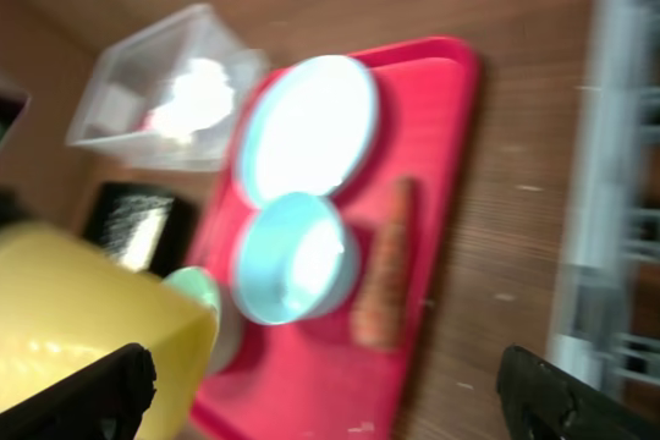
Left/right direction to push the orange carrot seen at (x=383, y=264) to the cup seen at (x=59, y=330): left.
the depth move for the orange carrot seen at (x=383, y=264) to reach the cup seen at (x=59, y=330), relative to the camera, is closer
